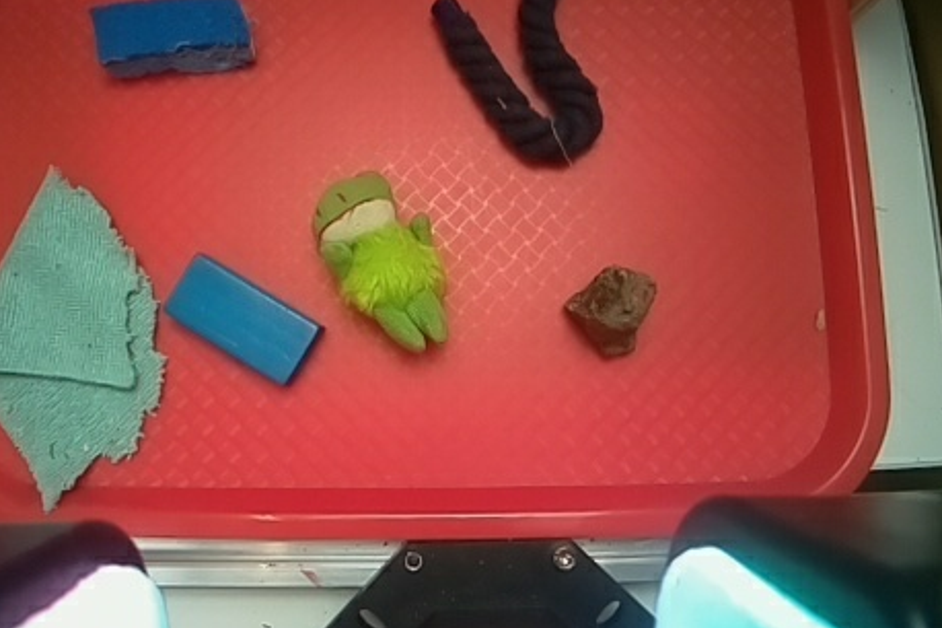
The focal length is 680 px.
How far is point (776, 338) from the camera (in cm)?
31.0
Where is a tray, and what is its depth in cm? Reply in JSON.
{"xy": [834, 186], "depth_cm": 30.7}
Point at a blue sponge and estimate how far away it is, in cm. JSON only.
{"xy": [175, 33], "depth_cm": 31.2}
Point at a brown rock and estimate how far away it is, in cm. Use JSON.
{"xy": [609, 309], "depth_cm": 29.8}
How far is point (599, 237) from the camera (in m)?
0.315
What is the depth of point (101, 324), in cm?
31.6
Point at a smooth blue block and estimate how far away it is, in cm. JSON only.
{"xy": [243, 320], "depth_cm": 30.7}
